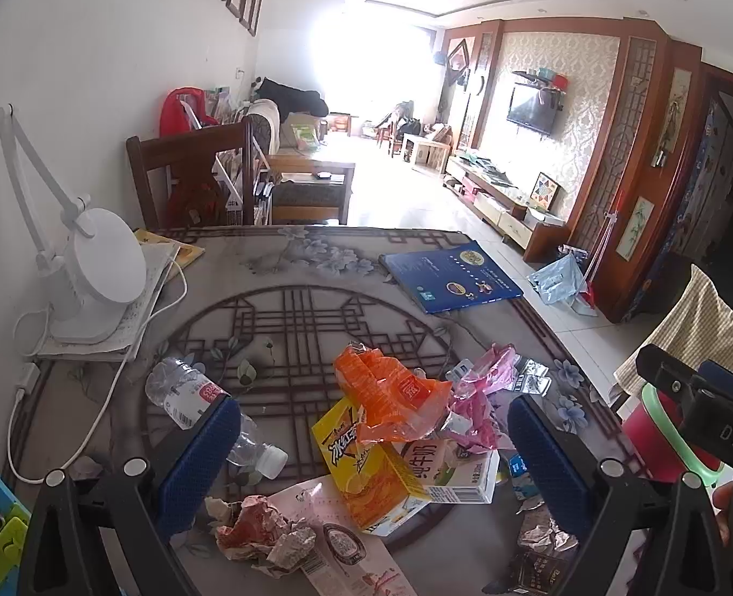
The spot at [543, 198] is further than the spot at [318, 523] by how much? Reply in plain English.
The depth gap between the spot at [318, 523] and the farther spot at [543, 198] is 245.1 centimeters.

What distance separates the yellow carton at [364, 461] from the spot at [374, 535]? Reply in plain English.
In the real scene, the yellow carton at [364, 461] and the spot at [374, 535] are separated by 7.0 centimeters, point to point.

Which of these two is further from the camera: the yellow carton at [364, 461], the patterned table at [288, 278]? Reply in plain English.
Of the yellow carton at [364, 461] and the patterned table at [288, 278], the one farther from the camera is the patterned table.

